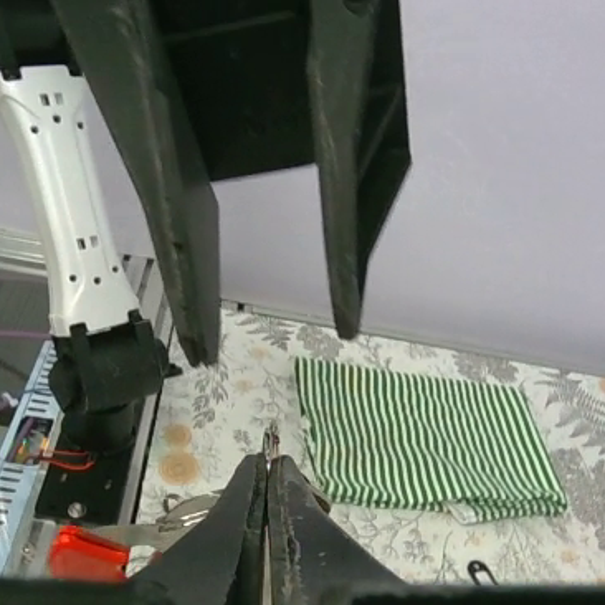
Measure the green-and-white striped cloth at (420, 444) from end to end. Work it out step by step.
Actual size ≈ 27.2 cm
Edges: (307, 429), (551, 463)
Size in pixels = √((551 - 307)² + (463 - 429)²) = 246 px
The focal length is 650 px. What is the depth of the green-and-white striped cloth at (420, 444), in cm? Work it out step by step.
Distance from the camera = focal length · actual size / size in pixels = 650 · 27.2 / 246 = 71.9 cm
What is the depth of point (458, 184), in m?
0.753
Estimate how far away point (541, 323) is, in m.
0.890
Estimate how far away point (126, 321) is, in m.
0.514
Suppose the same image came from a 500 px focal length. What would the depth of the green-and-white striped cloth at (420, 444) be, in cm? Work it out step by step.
Distance from the camera = focal length · actual size / size in pixels = 500 · 27.2 / 246 = 55.3 cm
